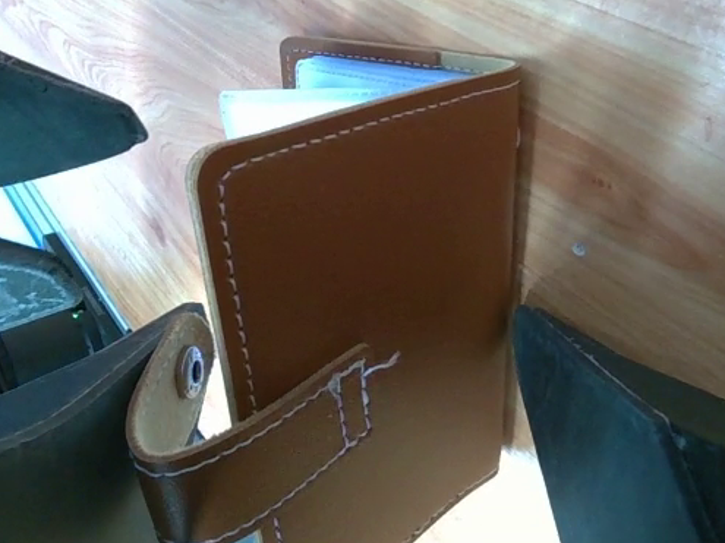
the point at (418, 338) camera depth: 13.3cm
which farther the point at (368, 10) vs the point at (462, 252): The point at (368, 10)
the point at (81, 221) depth estimate: 44.7cm
Euclidean the point at (585, 296)–the point at (368, 10): 9.1cm
the point at (428, 341)/the point at (674, 505) farther from lens: The point at (428, 341)
